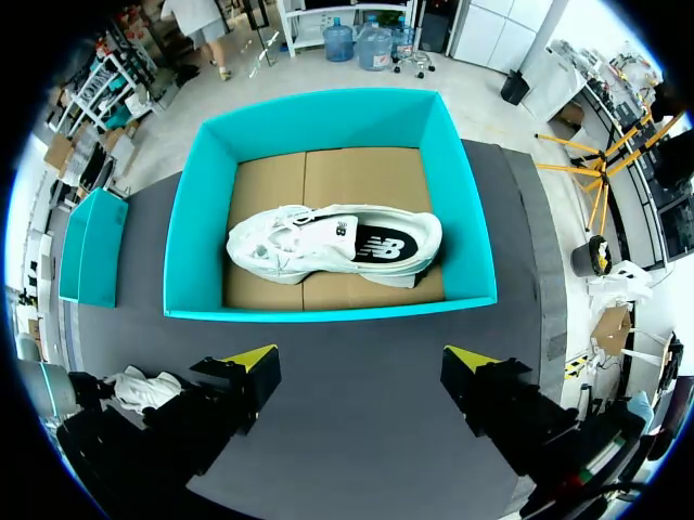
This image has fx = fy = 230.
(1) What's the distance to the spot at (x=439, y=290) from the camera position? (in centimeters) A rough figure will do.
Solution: 33 cm.
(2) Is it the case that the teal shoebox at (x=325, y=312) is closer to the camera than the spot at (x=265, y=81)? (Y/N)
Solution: Y.
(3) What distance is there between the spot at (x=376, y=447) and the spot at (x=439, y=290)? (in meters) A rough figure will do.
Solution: 0.28 m.
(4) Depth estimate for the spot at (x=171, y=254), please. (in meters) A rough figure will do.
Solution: 0.21 m.
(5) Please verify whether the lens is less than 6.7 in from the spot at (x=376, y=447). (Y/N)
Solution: N.
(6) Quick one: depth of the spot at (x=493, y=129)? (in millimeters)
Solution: 1329 mm.
